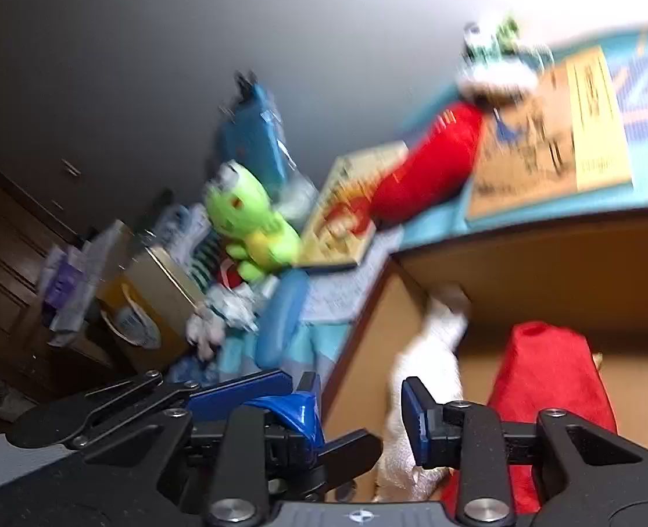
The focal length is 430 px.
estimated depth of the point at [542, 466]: 2.9 in
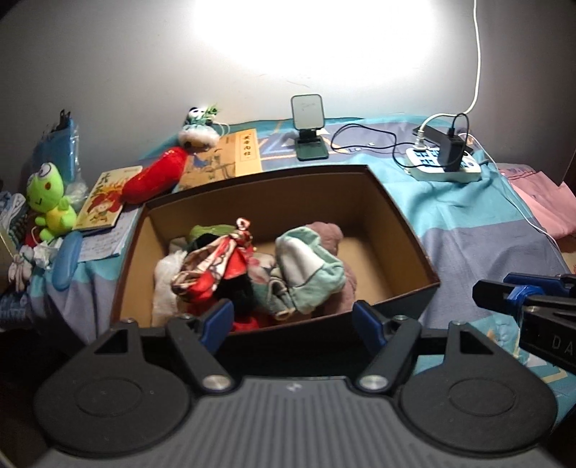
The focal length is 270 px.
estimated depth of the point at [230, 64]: 20.4 in
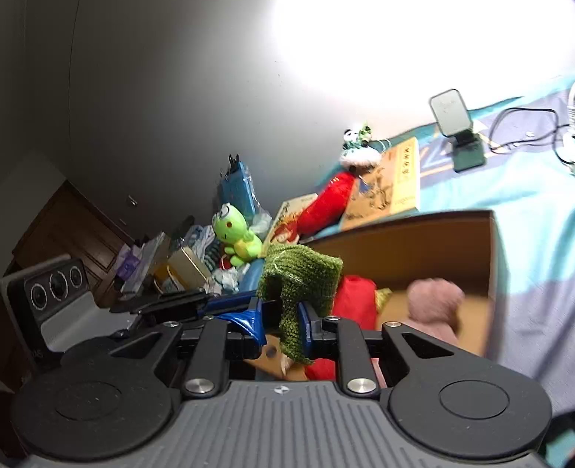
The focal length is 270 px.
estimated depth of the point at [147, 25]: 22.6 in
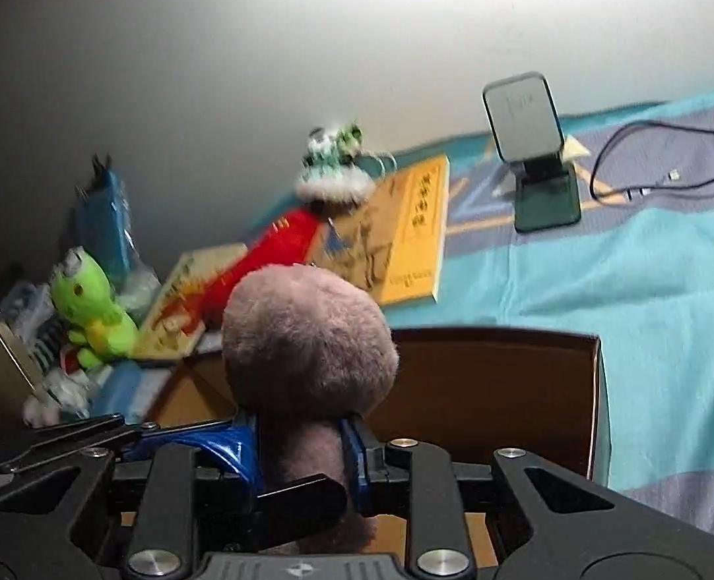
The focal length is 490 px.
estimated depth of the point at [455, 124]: 22.7 in
